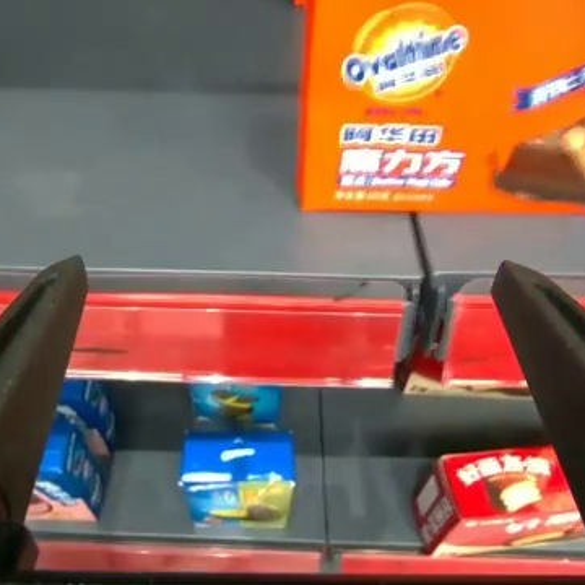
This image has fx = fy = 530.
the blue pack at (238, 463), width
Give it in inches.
4

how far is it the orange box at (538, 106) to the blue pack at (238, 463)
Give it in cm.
37

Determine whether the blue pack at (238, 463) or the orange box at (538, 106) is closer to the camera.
orange box

